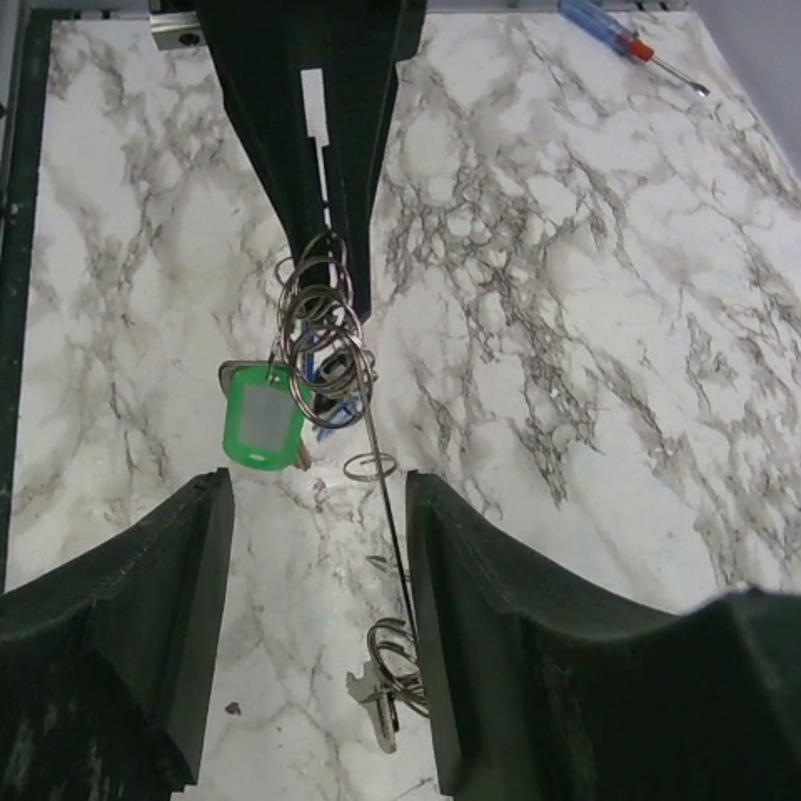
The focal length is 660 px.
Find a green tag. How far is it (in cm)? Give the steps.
Pixel: (264, 421)
Endpoints: (263, 364), (263, 469)
Span in pixels = 469 - 364 = 105 px
Real span: about 2.8 cm
Depth = focal length * real span / span in pixels = 660 * 2.8 / 105 = 17.6 cm
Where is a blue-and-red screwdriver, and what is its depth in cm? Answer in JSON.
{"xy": [616, 34], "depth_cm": 68.5}
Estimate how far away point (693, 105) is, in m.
0.665
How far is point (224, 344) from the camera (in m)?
0.504
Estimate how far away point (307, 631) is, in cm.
41.7
